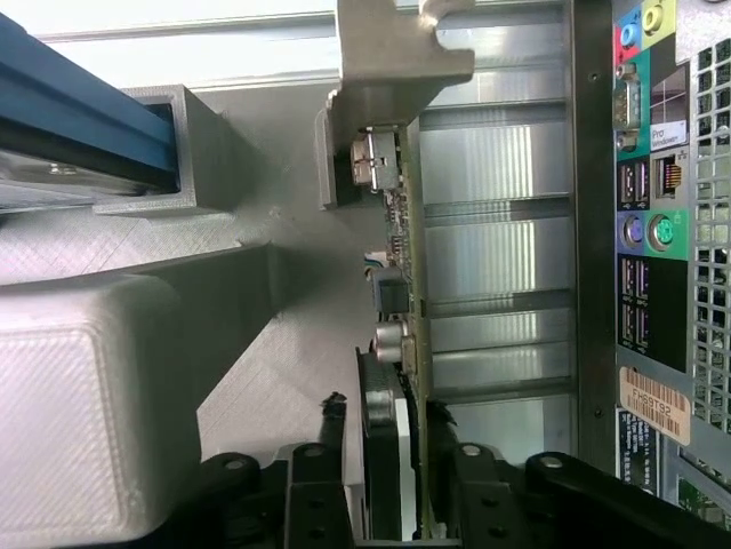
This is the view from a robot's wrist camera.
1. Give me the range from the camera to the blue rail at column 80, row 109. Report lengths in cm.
9.5
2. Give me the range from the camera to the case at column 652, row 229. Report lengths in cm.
15.4
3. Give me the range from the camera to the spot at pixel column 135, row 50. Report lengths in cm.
17.8
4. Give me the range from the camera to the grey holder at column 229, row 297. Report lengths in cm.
11.8
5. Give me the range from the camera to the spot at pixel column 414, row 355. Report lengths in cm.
11.5
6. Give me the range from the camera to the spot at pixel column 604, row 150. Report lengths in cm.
17.0
